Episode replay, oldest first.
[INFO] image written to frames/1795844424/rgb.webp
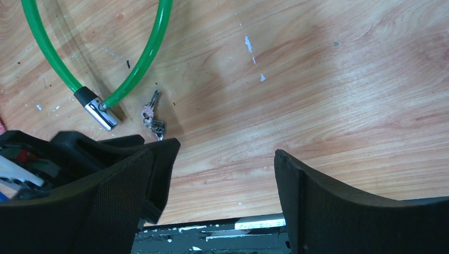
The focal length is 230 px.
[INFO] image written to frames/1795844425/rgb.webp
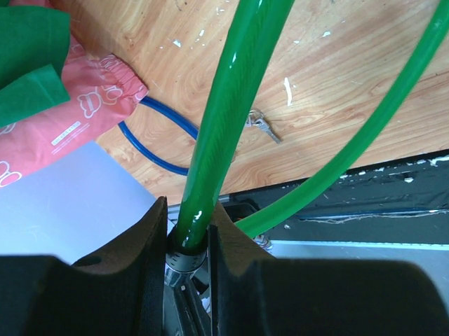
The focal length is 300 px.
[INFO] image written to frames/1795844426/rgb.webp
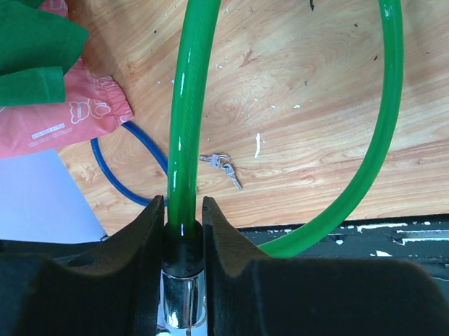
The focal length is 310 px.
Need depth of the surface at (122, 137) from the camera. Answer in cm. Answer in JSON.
{"answer_cm": 52.6}

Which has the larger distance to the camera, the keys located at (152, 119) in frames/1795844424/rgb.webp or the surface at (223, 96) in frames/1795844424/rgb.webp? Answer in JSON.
{"answer": "keys located at (152, 119) in frames/1795844424/rgb.webp"}

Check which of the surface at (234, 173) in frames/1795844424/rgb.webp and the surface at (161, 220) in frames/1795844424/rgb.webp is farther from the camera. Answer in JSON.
{"answer": "surface at (161, 220) in frames/1795844424/rgb.webp"}

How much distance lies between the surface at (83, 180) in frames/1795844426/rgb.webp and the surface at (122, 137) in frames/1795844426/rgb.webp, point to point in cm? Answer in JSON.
{"answer_cm": 25.5}

